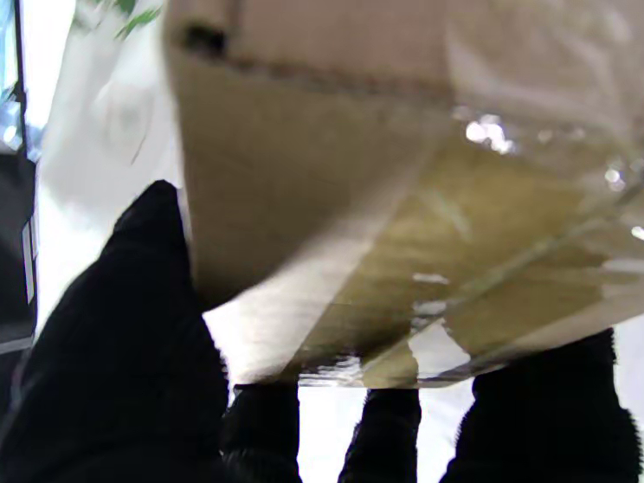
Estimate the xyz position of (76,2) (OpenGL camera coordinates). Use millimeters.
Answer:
(-459, 449, -936)

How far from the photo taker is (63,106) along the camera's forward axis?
969mm

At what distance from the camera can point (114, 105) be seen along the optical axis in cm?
89.7

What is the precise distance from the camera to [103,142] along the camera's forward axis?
0.916m

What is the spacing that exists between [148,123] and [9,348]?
292.6 centimetres

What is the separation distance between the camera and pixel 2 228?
3.264m

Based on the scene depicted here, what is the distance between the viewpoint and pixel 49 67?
1.089 meters

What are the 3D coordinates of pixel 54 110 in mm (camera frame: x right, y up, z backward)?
(-529, 259, -984)

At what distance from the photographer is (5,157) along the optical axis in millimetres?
3689

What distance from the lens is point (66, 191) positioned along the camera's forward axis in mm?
962

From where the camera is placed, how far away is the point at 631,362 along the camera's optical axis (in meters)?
0.508

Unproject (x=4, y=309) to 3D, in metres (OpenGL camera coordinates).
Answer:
(-2.146, -0.466, -3.330)

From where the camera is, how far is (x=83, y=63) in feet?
3.064
